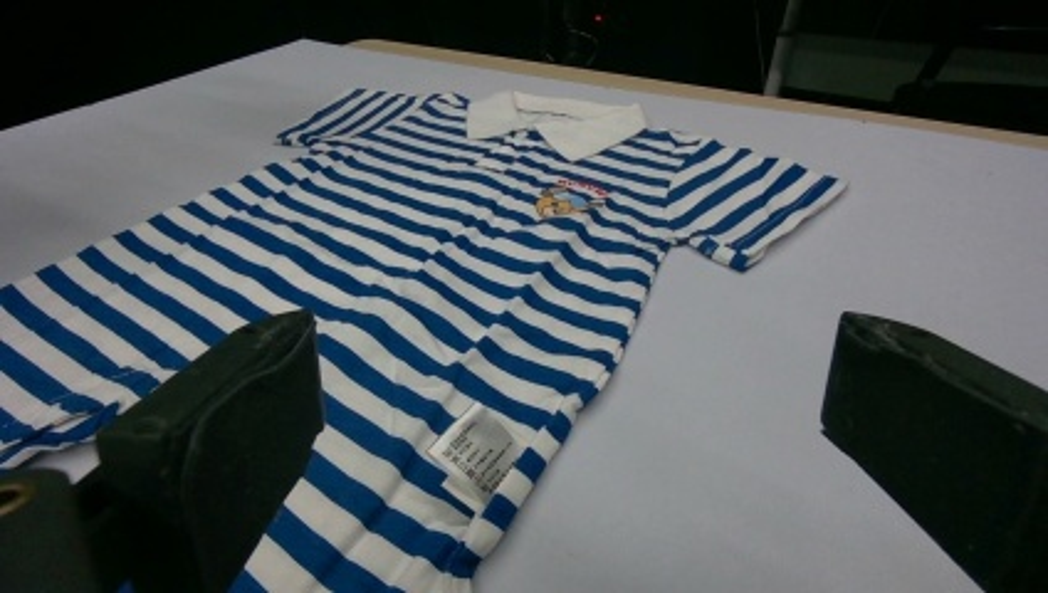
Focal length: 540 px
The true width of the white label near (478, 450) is 2.3 centimetres.
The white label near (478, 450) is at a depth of 17.1 centimetres.
